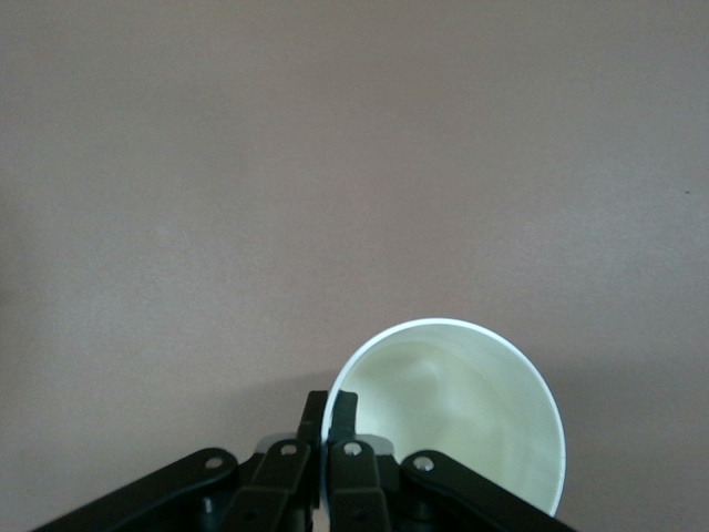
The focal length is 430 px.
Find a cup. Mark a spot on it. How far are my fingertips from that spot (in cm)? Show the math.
Where the fingertips would meet: at (331, 433), depth ≈ 16.4 cm
Cup: at (441, 385), depth ≈ 19.8 cm
Forward = object depth − fingertip depth = 19.8 − 16.4 = 3.4 cm
Right of the fingertips ≈ 4.9 cm
Down from the fingertips ≈ -1.0 cm
Distance = √(forward² + right² + down²) = √(3.4² + 4.9² + (-1.0)²) = 6.0 cm
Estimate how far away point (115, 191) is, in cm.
27.7
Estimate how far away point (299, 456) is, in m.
0.116
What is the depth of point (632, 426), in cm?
25.4
